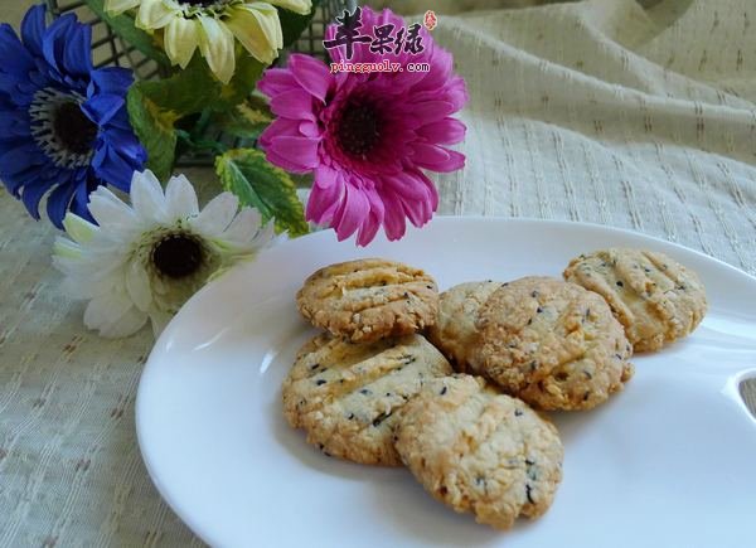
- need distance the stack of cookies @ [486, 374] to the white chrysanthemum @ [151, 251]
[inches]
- 5.7 in
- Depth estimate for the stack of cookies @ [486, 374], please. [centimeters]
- 42.8 cm
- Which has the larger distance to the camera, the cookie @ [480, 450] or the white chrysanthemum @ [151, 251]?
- the white chrysanthemum
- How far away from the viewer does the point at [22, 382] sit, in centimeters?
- 48.2 cm
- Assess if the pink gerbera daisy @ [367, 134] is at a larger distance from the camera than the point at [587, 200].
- nope
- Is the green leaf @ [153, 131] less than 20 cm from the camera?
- nope
